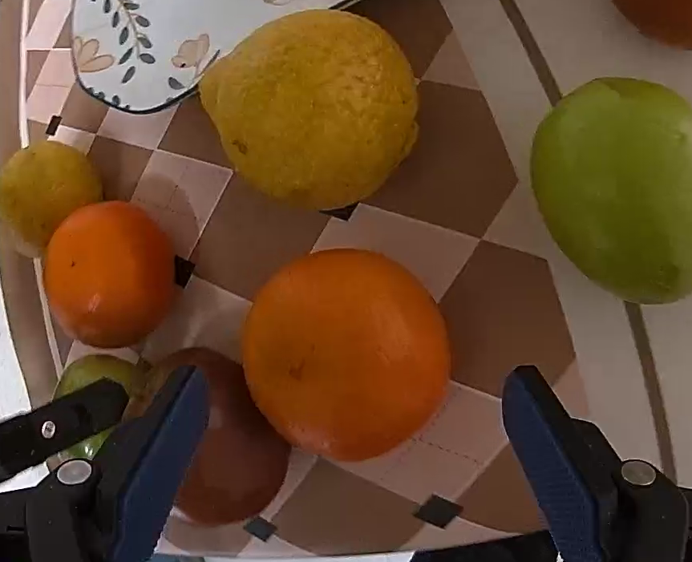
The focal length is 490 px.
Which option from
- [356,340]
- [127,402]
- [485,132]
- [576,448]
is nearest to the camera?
[576,448]

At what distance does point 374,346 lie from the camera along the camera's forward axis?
0.13 metres

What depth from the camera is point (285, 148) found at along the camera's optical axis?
12.3 centimetres

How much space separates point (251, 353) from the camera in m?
0.14

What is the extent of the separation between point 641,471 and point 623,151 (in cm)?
6.9

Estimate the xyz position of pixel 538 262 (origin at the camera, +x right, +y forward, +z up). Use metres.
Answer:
(0.061, 0.150, 0.005)

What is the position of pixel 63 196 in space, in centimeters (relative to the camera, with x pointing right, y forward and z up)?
(-12.9, 19.8, 3.6)

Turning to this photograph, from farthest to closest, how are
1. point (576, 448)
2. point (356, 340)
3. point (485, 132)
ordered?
1. point (485, 132)
2. point (356, 340)
3. point (576, 448)

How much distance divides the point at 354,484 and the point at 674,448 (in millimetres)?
118

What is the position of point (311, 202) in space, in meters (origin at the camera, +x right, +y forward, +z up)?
(-0.010, 0.140, 0.022)

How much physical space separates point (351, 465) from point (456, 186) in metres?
0.11

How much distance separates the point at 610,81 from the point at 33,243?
23.6cm

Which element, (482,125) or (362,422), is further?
(482,125)

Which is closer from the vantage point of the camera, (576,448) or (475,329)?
(576,448)

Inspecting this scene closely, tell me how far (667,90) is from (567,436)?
85mm

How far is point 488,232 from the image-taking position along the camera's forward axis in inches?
6.14

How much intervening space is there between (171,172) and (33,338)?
0.524 ft

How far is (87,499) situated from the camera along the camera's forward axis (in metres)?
0.07

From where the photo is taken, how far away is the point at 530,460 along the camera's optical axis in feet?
0.29

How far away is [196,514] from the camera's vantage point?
15.2 cm

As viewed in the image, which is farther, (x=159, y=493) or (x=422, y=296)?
(x=422, y=296)

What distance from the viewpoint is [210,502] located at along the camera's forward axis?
14.9cm

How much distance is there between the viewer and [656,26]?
108 mm
